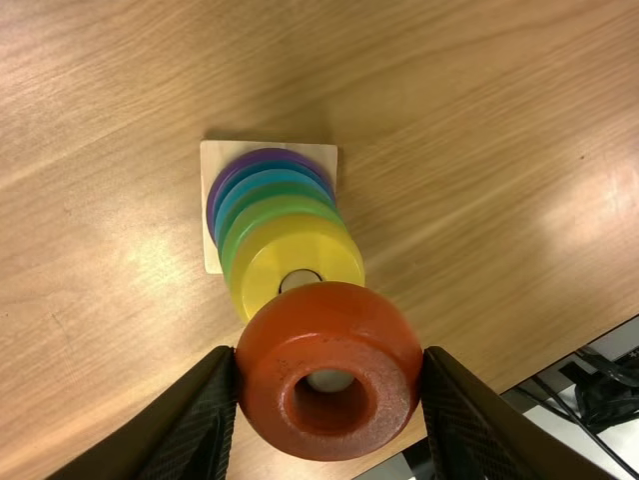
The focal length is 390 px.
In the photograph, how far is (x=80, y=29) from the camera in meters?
0.21

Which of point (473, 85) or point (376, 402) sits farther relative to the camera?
point (473, 85)

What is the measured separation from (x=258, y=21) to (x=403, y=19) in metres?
0.09

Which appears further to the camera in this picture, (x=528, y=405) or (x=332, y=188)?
(x=528, y=405)

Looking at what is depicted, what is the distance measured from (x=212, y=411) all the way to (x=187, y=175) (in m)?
0.21

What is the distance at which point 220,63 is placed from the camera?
0.773 feet

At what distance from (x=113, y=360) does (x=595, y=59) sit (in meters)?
0.42

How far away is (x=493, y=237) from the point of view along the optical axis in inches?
12.41

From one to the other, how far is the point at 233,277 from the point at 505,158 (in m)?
0.24

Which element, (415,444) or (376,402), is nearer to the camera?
(376,402)

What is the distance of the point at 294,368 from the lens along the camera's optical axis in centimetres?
8.1

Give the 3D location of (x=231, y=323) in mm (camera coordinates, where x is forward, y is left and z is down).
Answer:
(284, 67, 62)

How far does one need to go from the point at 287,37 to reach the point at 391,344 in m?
0.22

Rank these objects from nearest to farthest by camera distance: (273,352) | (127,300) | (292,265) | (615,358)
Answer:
(273,352)
(292,265)
(127,300)
(615,358)

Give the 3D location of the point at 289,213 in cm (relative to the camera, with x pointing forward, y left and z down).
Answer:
(14.7, 1.3, -0.9)

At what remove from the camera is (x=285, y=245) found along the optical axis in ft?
0.45

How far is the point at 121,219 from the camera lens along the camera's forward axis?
24.8 cm

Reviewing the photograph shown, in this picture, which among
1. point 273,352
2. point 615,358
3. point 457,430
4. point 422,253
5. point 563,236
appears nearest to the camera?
point 457,430

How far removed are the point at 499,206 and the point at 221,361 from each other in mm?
285

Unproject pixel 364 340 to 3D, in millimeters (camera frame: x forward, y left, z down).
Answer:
(79, -8, 21)

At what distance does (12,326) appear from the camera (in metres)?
0.25

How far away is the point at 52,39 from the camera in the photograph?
0.21 m

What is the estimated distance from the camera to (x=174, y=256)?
0.26 metres
